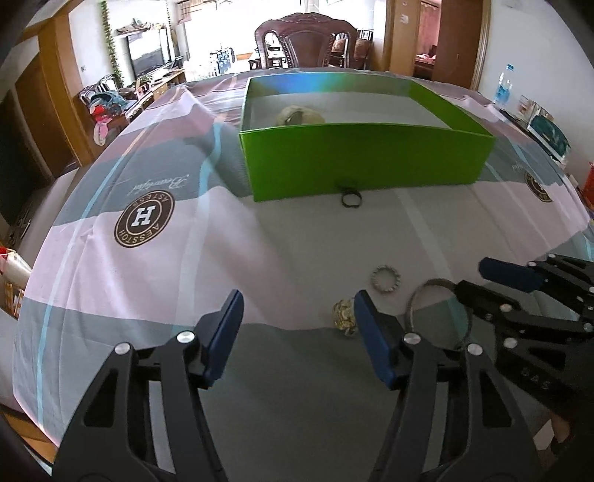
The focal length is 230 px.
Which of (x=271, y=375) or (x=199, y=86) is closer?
(x=271, y=375)

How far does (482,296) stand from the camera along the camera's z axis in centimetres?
10.6

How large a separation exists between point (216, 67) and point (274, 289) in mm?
4990

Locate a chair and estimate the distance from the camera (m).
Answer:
(307,44), 0.739 m

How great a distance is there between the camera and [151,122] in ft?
1.289

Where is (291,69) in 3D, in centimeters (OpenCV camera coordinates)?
(-2.1, -53.9, 59.9)

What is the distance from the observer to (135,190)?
0.237m

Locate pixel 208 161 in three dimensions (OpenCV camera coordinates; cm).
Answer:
(-11.0, -9.1, 25.7)

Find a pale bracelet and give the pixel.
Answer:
(298, 114)

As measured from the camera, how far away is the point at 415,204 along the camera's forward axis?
0.205m

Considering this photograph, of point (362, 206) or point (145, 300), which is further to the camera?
point (362, 206)

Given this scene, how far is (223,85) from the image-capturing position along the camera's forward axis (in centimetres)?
51.0

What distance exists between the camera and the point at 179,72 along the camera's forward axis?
314.8 cm

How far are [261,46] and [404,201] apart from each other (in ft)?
3.198

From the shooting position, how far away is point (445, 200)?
209mm

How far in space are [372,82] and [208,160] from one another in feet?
0.920

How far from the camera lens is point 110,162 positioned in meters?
0.301

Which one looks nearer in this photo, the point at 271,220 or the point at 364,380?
the point at 364,380

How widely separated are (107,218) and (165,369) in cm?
25.6

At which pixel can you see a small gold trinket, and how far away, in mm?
(345, 316), 140 mm
